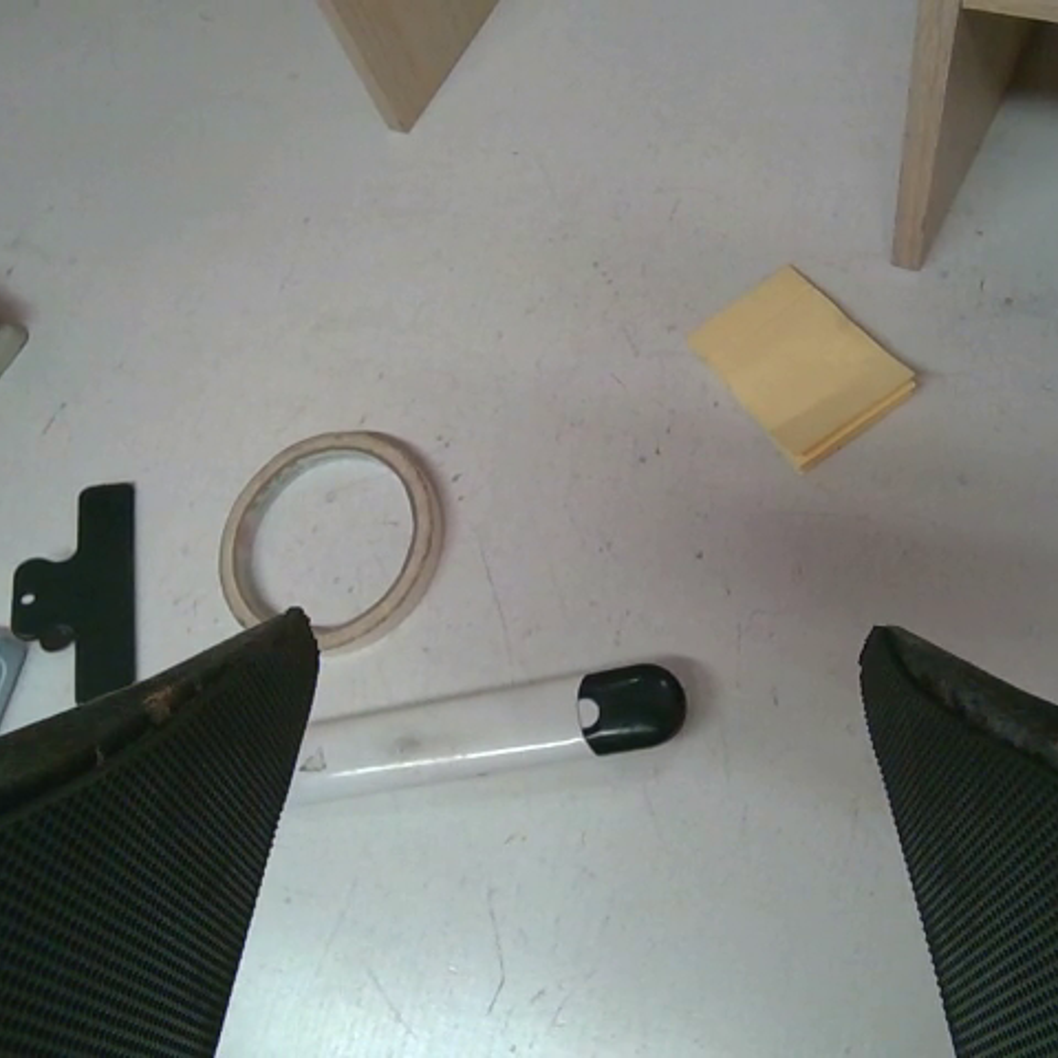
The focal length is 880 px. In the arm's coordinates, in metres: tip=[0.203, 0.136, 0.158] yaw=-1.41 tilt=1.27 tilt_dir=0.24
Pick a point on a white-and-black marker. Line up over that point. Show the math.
White-and-black marker: at (622, 710)
Going straight down, the gripper lands at: (702, 761)
Error right in the image ≈ -0.023 m
Error up in the image ≈ 0.014 m
Image right, in the arm's axes = (cos(yaw), sin(yaw)) = (cos(-1.41), sin(-1.41)) = (0.160, -0.987)
Image up, in the arm's axes = (-sin(yaw), cos(yaw)) = (0.987, 0.160)
Move = error right × image right + error up × image up = -0.023 × (0.160, -0.987) + 0.014 × (0.987, 0.160) = (0.010, 0.025) m
Target = tip + move = (0.203, 0.136) + (0.010, 0.025) = (0.213, 0.161) m
Distance to move = √(0.010² + 0.025²) = 0.027 m
Lined up already (within 0.02 m)? 0.027 ≥ 0.02, so no
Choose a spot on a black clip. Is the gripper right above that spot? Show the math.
Black clip: at (78, 600)
Going straight down, the gripper lands at: (702, 761)
Error right in the image ≈ -0.253 m
Error up in the image ≈ 0.067 m
Image right, in the arm's axes = (cos(yaw), sin(yaw)) = (cos(-1.41), sin(-1.41)) = (0.160, -0.987)
Image up, in the arm's axes = (-sin(yaw), cos(yaw)) = (0.987, 0.160)
Move = error right × image right + error up × image up = -0.253 × (0.160, -0.987) + 0.067 × (0.987, 0.160) = (0.026, 0.260) m
Target = tip + move = (0.203, 0.136) + (0.026, 0.260) = (0.229, 0.396) m
Distance to move = √(0.026² + 0.260²) = 0.261 m
Lined up (within 0.02 m)? 0.261 ≥ 0.02, so no
